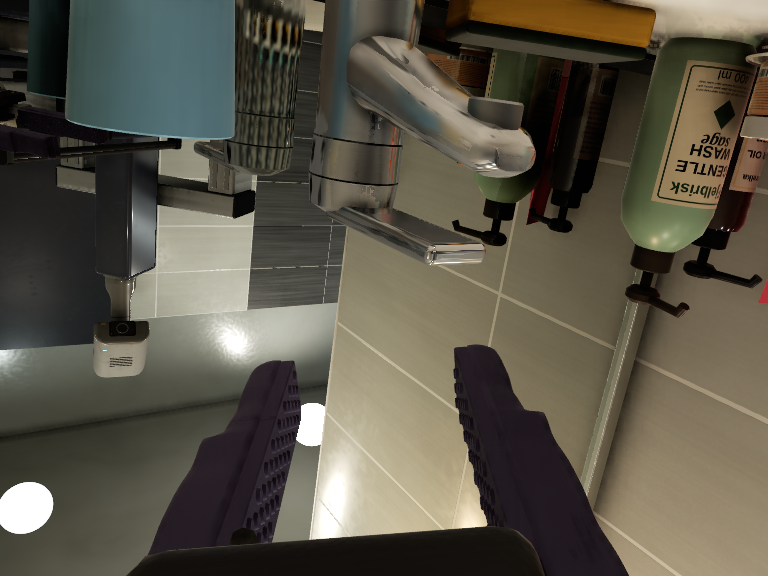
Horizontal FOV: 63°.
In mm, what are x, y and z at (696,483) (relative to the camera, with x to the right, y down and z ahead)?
(317, 198, 635)

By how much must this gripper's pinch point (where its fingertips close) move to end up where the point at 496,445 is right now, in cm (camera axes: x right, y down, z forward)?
(2.3, 0.4, -5.0)

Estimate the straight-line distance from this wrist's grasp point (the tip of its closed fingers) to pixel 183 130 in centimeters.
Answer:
13.8

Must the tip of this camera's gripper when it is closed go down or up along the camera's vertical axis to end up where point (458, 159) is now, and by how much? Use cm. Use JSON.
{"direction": "up", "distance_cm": 7.6}

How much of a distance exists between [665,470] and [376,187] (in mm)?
518

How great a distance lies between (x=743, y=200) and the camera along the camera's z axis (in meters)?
0.506

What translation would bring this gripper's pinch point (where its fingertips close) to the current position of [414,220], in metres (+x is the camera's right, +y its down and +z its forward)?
(0.017, -0.058, 0.142)

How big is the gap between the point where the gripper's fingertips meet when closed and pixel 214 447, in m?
0.054

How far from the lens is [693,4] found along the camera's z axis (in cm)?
32.9

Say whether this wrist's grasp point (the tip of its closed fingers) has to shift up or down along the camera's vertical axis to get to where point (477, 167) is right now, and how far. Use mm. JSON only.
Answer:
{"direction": "up", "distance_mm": 71}

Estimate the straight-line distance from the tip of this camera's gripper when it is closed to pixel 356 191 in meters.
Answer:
0.169

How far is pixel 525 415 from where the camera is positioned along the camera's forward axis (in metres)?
0.125

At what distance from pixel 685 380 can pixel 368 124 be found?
0.489 metres

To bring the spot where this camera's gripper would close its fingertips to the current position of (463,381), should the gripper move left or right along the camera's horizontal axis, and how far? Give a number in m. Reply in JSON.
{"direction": "right", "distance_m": 0.020}

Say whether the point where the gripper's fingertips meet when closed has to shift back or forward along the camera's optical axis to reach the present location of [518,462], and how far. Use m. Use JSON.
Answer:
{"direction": "back", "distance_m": 0.057}

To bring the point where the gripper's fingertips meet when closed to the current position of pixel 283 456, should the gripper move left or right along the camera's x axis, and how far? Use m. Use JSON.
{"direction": "left", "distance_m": 0.020}

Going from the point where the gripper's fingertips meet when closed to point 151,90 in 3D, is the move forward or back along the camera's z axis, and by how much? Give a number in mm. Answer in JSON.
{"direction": "forward", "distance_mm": 67}

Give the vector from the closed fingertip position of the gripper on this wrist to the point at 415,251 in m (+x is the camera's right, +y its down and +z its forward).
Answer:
(0.016, -0.041, 0.103)

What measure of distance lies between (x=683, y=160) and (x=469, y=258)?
24.6 cm

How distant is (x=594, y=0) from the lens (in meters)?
0.337
